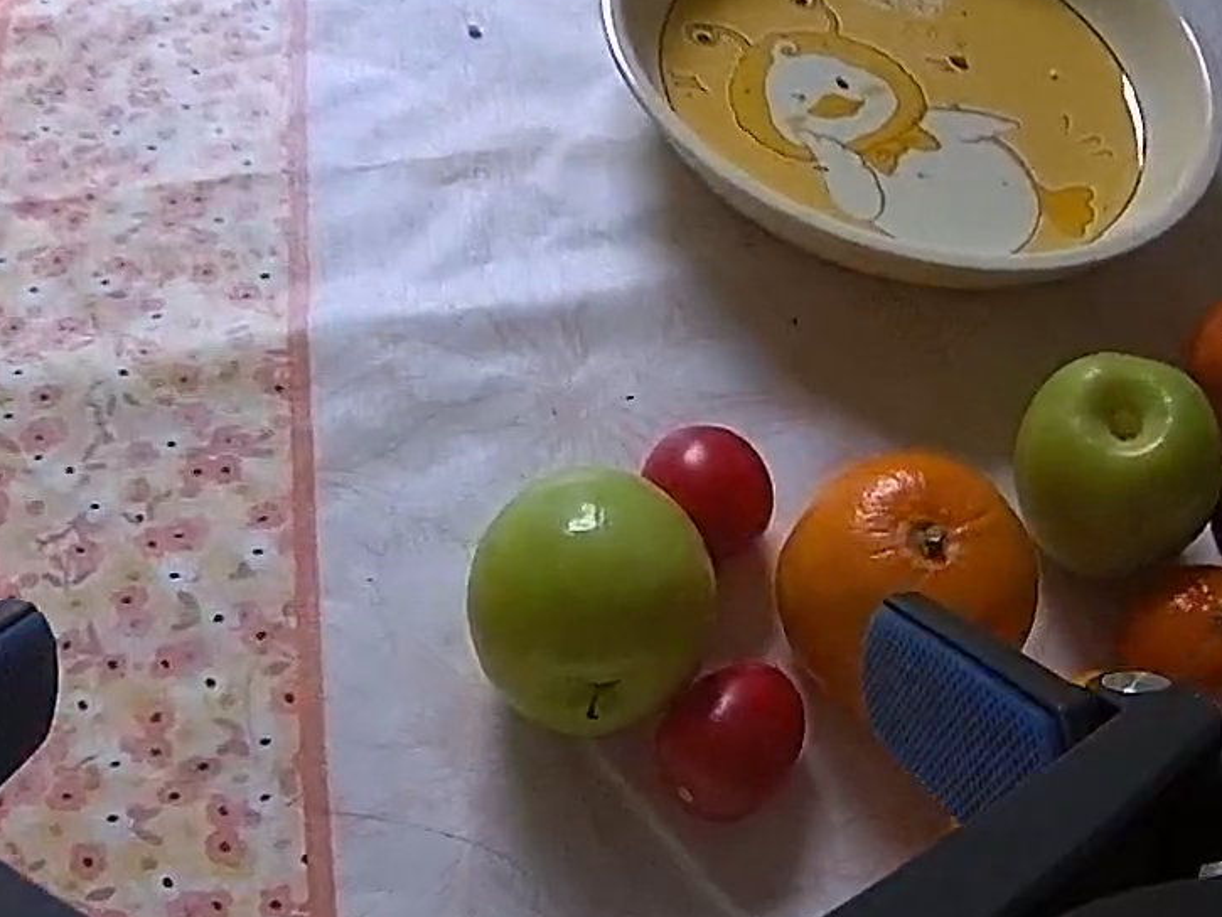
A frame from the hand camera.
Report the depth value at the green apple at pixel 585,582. 24.5 cm
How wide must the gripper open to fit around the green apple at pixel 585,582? 5.3 cm
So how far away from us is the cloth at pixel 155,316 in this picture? 34.4 cm
